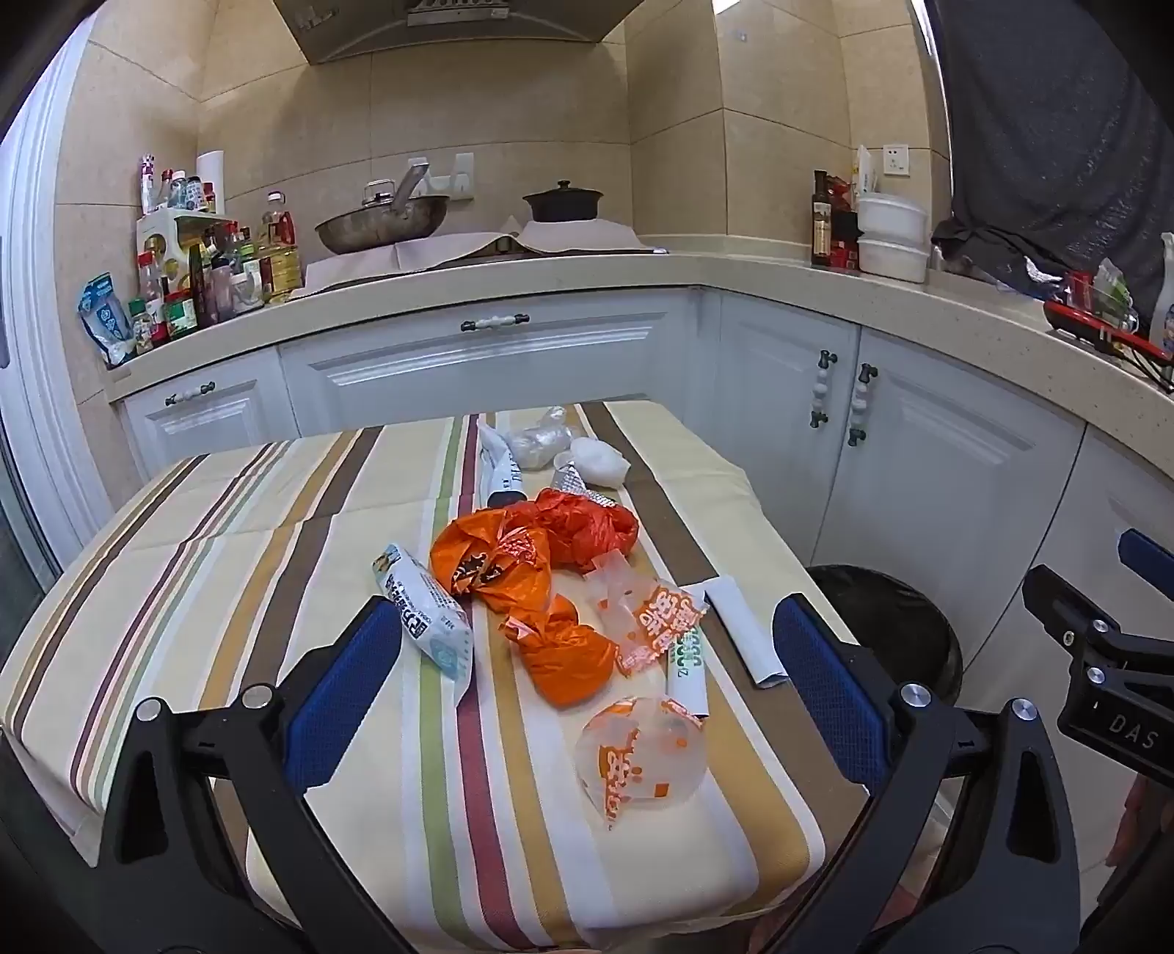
Q: Suppose the wok @ 382,224 and the white paper sleeve @ 740,623 were shifted, keeping their distances from the camera, so it looked straight through both. Which would be at the back, the wok @ 382,224 or the white paper sleeve @ 740,623? Return JSON.
A: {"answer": "the wok"}
Q: If I poke the wok @ 382,224 on its right side, will it slide toward the centre of the photo? Return JSON.
A: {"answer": "no"}
Q: Of the wok @ 382,224 or the crumpled white tissue @ 598,458, which one would someone be wrong to call the one on the left in this photo? Return JSON.
A: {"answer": "the crumpled white tissue"}
Q: If the camera may only move in a straight line, which of the crumpled white tissue @ 598,458 or the white paper sleeve @ 740,623 is the longer trip to bump? Return JSON.
A: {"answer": "the crumpled white tissue"}
Q: Does reaching the crumpled white tissue @ 598,458 with the camera take a longer move than reaching the wok @ 382,224? Return JSON.
A: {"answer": "no"}
Q: If the photo were rotated 90 degrees clockwise, which would be further left: the white paper sleeve @ 740,623 or the crumpled white tissue @ 598,458? Return JSON.
A: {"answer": "the white paper sleeve"}
